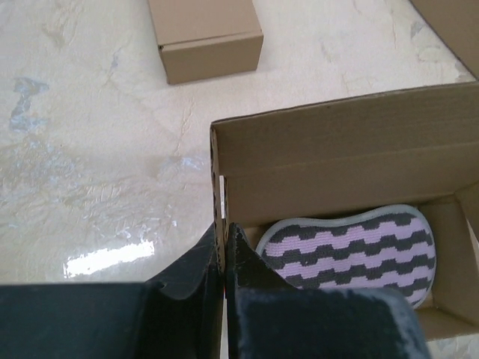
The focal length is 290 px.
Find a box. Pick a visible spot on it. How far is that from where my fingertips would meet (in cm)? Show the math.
Where the fingertips would meet: pixel (228, 230), depth ≈ 14.8 cm
Box: pixel (208, 39), depth ≈ 24.8 cm
Ahead = object depth − fingertip depth = 24.8 − 14.8 = 10.0 cm
Right of the fingertips ≈ -2.3 cm
Down from the fingertips ≈ -14.6 cm
Distance = √(ahead² + right² + down²) = √(10.0² + (-2.3)² + (-14.6)²) = 17.8 cm
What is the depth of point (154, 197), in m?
0.259
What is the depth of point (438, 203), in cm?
22.7
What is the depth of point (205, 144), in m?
0.277
